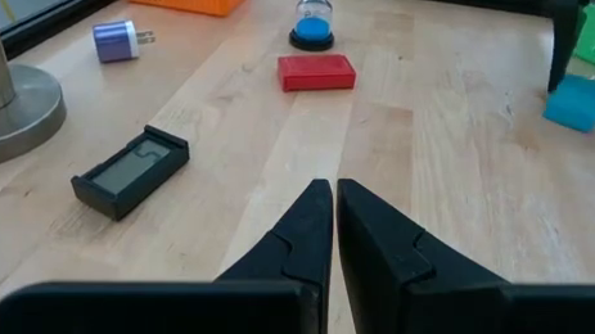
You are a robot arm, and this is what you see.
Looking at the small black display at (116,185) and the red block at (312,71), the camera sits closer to the small black display.
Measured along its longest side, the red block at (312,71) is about 6.4cm.
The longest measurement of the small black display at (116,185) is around 6.4cm.
